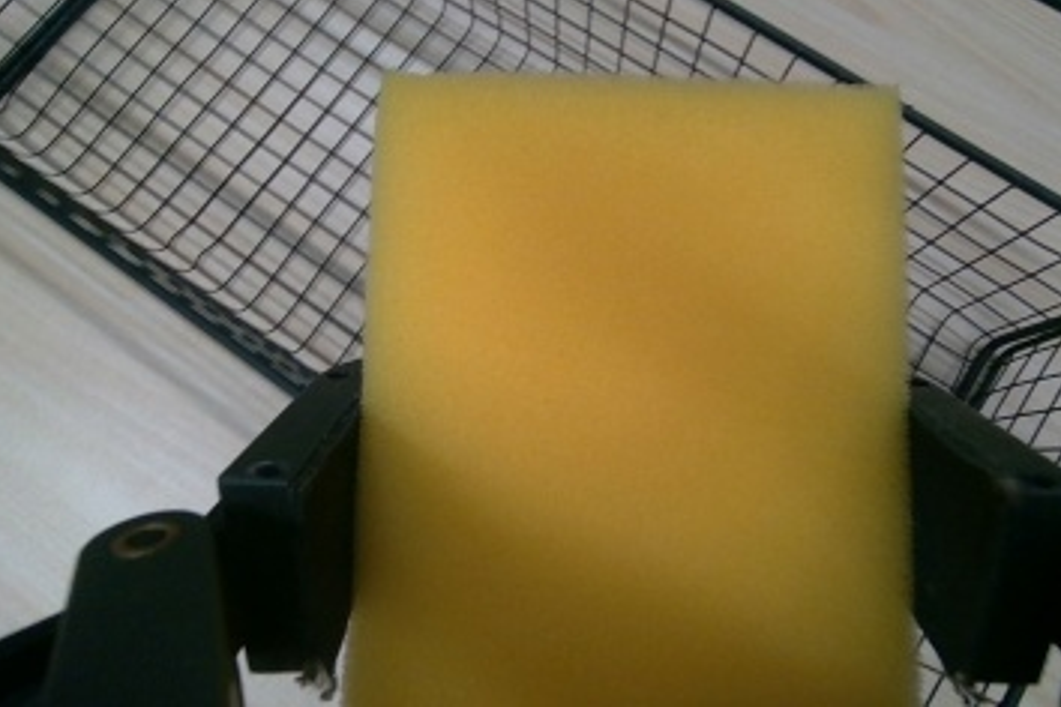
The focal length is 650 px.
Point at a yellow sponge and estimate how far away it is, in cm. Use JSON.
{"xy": [633, 393], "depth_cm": 7.7}
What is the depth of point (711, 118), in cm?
7.9
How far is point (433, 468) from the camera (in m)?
0.077
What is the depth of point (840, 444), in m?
0.078
